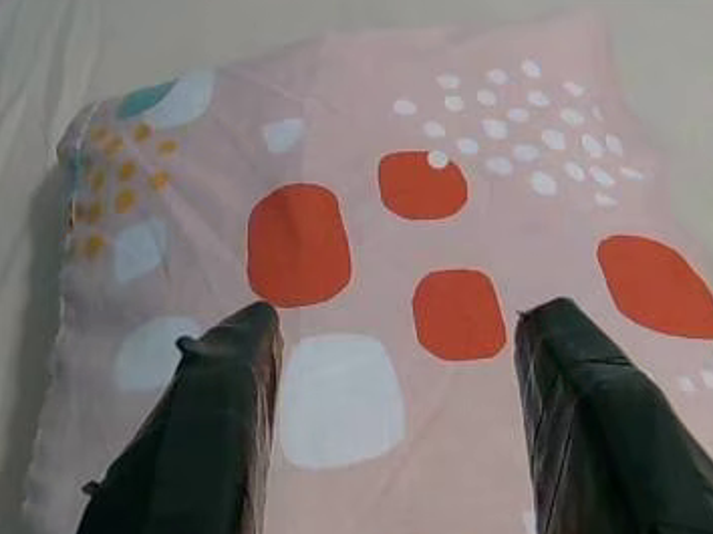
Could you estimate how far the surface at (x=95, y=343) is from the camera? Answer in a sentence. In camera coordinates, the surface at (x=95, y=343) has a depth of 365 mm.
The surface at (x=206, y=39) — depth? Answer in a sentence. The depth at the surface at (x=206, y=39) is 746 mm.
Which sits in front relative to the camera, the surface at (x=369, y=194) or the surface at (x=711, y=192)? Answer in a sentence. Between the surface at (x=369, y=194) and the surface at (x=711, y=192), the one more in the foreground is the surface at (x=369, y=194).
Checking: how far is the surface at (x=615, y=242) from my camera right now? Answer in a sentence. The distance from the camera to the surface at (x=615, y=242) is 379 mm.
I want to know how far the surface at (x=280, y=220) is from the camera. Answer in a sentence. The distance from the camera to the surface at (x=280, y=220) is 375 mm.
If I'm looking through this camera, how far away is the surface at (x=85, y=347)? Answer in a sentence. The range from the camera to the surface at (x=85, y=347) is 367 mm.
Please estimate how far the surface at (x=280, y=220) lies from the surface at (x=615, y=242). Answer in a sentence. The distance separating the surface at (x=280, y=220) and the surface at (x=615, y=242) is roughly 153 mm.
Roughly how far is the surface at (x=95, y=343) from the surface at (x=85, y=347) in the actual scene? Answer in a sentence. The estimated distance from the surface at (x=85, y=347) to the surface at (x=95, y=343) is 6 mm.
